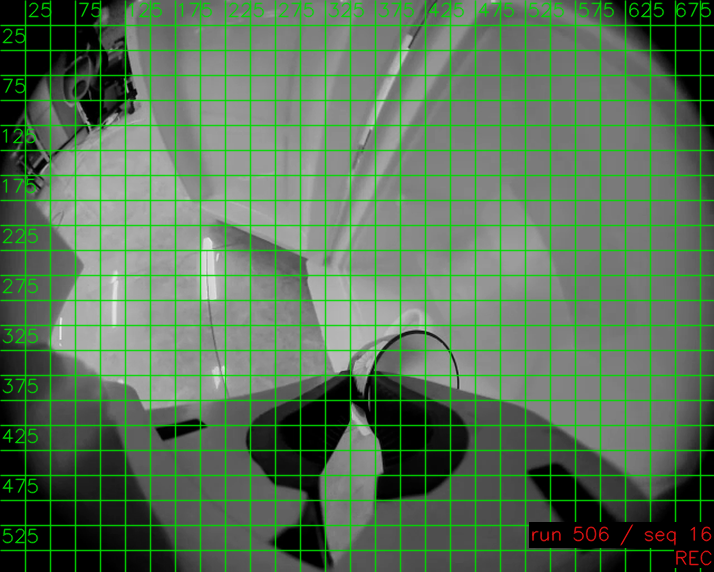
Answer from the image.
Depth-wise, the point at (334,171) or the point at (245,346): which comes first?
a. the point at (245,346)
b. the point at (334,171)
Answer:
b.
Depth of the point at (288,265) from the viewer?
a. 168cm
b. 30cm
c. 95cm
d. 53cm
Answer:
b.
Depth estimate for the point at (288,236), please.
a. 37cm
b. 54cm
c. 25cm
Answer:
c.
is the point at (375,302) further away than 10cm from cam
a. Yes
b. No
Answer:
a.
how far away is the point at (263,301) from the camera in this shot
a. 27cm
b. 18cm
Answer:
a.
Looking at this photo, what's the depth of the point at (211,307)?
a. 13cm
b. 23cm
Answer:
b.
